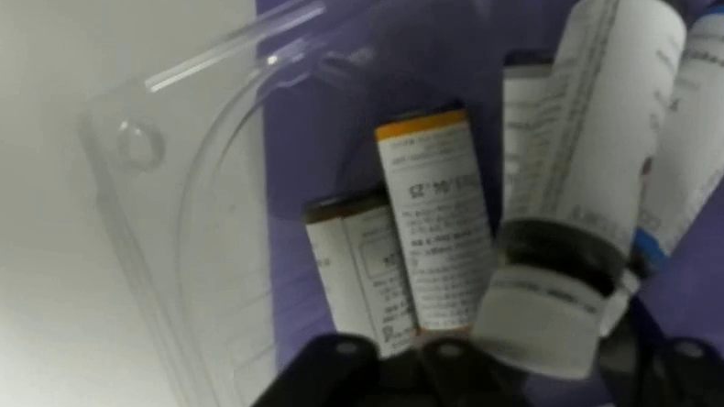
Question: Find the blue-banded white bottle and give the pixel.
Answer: (719, 113)

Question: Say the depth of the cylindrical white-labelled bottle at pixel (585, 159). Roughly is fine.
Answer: 0.13 meters.

